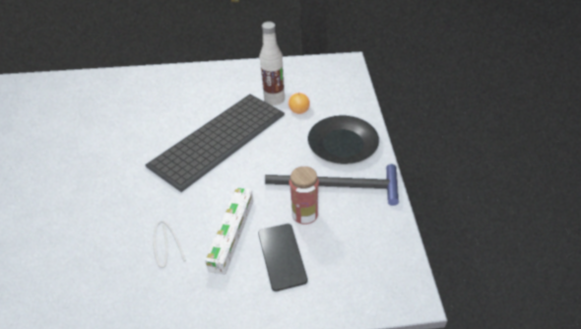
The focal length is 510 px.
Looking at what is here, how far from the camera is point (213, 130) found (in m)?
1.334

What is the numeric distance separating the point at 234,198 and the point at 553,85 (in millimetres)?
2126

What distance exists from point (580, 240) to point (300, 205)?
1381mm

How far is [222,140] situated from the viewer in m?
1.311

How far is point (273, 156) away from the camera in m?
1.285

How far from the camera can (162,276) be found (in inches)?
41.65

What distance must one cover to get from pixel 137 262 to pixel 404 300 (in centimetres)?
55.0

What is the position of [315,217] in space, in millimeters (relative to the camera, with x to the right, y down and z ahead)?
(55, 116, 1121)

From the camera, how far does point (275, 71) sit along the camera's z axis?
1.342 meters

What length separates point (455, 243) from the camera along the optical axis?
1906mm

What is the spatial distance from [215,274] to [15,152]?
64.5 cm

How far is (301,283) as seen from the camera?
102.0 centimetres

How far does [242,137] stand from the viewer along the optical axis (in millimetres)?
1312

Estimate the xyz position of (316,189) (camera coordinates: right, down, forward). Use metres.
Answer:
(0.055, 0.052, 1.061)

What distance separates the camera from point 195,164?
1.252m

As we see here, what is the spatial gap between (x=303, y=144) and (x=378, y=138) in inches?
7.56

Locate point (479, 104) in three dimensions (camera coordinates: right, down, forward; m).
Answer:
(0.939, -0.298, 2.472)

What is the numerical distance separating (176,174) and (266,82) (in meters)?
0.346
